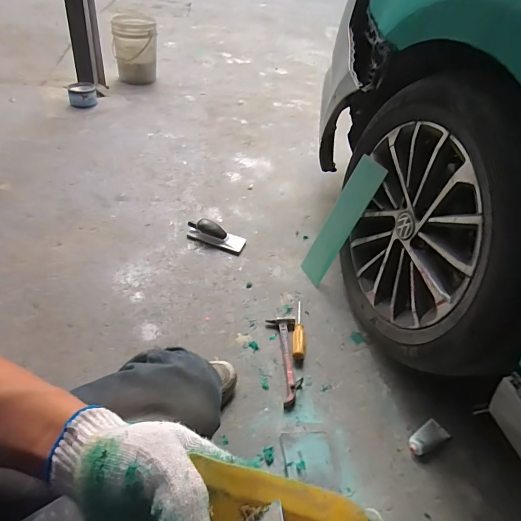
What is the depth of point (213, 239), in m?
1.21
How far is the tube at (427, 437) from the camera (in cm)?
77.4
